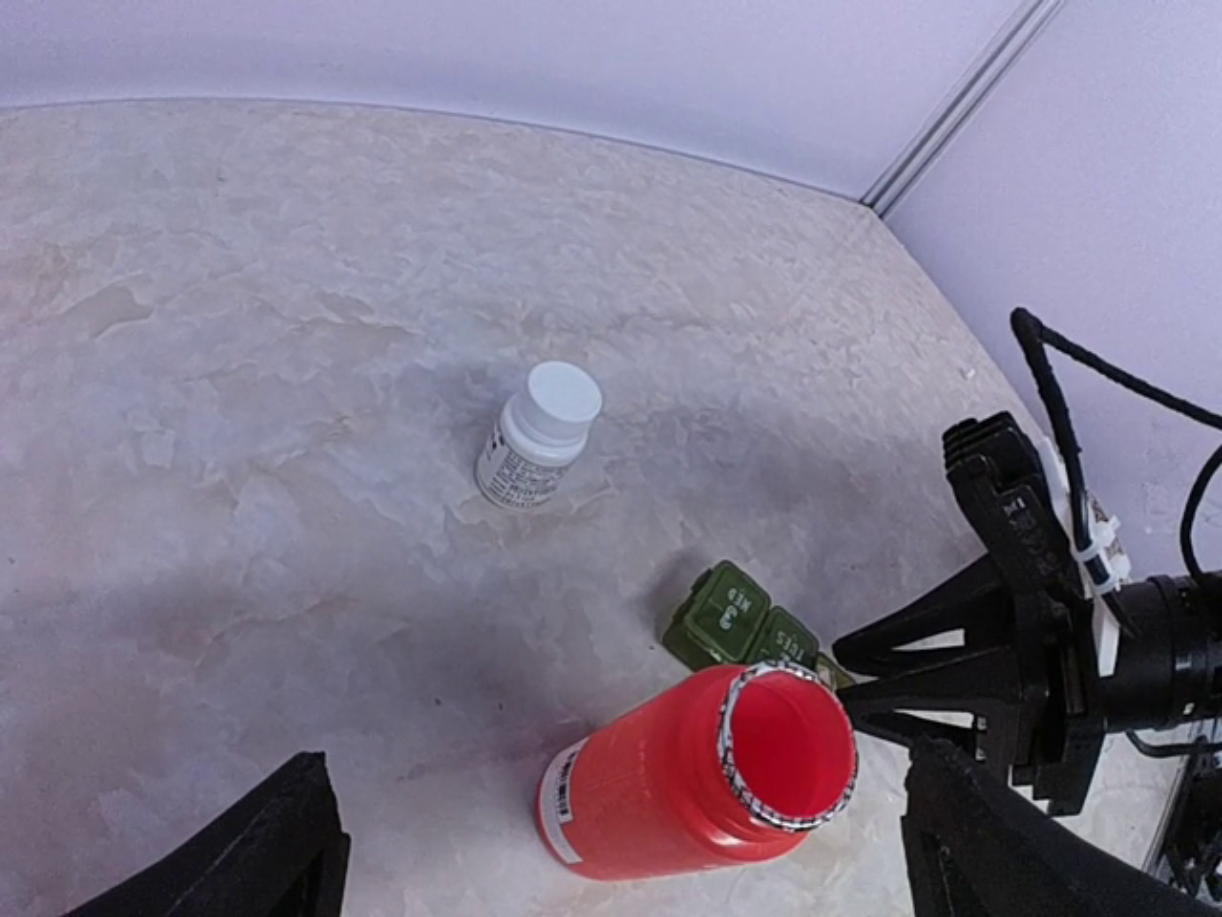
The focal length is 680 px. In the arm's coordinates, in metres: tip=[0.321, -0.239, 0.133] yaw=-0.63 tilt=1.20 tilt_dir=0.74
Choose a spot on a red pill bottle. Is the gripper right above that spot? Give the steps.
Red pill bottle: pixel (718, 774)
Going straight down, the gripper lands at: (439, 857)
Gap right in the image ≈ 0.037 m
Gap up in the image ≈ 0.012 m
Image right, in the arm's axes = (cos(yaw), sin(yaw)) = (cos(-0.63), sin(-0.63)) = (0.808, -0.589)
Image up, in the arm's axes = (-sin(yaw), cos(yaw)) = (0.589, 0.808)
Move = gap right * image right + gap up * image up = 0.037 * (0.808, -0.589) + 0.012 * (0.589, 0.808) = (0.037, -0.012) m
Goal = tip + move = (0.321, -0.239) + (0.037, -0.012) = (0.358, -0.251) m
Length of the move = sqrt(0.037^2 + (-0.012)^2) = 0.039 m
Lined up (within 0.02 m)? 0.039 >= 0.02, so no
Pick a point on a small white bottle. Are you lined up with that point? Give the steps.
Small white bottle: pixel (541, 430)
Going straight down, the gripper lands at: (439, 857)
Gap right in the image ≈ 0.009 m
Gap up in the image ≈ 0.138 m
Image right, in the arm's axes = (cos(yaw), sin(yaw)) = (cos(-0.63), sin(-0.63)) = (0.808, -0.589)
Image up, in the arm's axes = (-sin(yaw), cos(yaw)) = (0.589, 0.808)
Move = gap right * image right + gap up * image up = 0.009 * (0.808, -0.589) + 0.138 * (0.589, 0.808) = (0.089, 0.106) m
Goal = tip + move = (0.321, -0.239) + (0.089, 0.106) = (0.410, -0.133) m
Length of the move = sqrt(0.089^2 + 0.106^2) = 0.138 m
Lined up (within 0.02 m)? 0.138 >= 0.02, so no
